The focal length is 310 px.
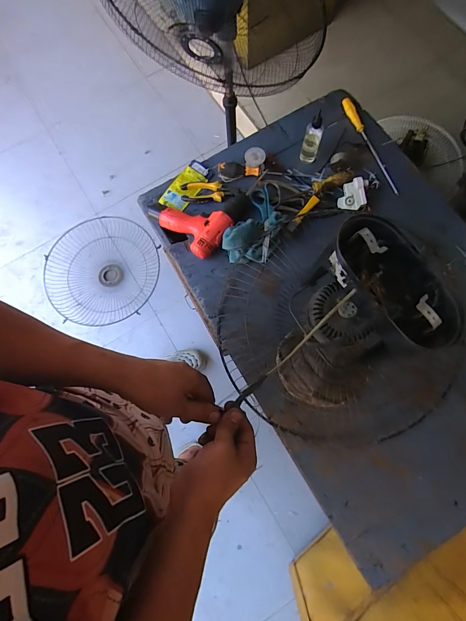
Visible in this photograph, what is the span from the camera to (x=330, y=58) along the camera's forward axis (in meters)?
1.36

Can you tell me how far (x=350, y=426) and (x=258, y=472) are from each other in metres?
0.79

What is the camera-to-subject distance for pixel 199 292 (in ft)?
2.45

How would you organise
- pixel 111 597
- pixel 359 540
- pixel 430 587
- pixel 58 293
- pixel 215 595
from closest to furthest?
pixel 111 597 → pixel 359 540 → pixel 430 587 → pixel 215 595 → pixel 58 293

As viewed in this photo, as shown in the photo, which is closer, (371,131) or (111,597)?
(111,597)

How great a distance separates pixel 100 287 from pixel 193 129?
3.294ft

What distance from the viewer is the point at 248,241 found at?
715mm

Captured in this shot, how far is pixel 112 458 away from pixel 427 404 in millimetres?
596

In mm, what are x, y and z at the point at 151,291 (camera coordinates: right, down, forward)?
(-375, -90, 1422)

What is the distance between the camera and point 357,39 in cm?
143.0

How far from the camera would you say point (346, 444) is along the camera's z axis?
652mm

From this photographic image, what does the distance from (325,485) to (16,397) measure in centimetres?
59.7

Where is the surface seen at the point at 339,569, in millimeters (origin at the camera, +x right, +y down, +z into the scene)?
(319, 779, 926)

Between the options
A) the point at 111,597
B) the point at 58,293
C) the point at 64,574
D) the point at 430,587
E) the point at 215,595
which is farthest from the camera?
the point at 58,293

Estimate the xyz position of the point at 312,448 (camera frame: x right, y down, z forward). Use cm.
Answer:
(16.7, 28.9, 64.5)

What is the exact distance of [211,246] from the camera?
2.373 feet

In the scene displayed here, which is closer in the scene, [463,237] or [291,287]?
[291,287]

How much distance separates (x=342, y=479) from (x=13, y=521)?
24.15 inches

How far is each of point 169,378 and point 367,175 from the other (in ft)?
2.33

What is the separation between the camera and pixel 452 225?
2.505 feet

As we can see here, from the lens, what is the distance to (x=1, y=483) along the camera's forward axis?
203mm

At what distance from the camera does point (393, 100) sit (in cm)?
137.4

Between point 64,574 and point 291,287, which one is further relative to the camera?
point 291,287
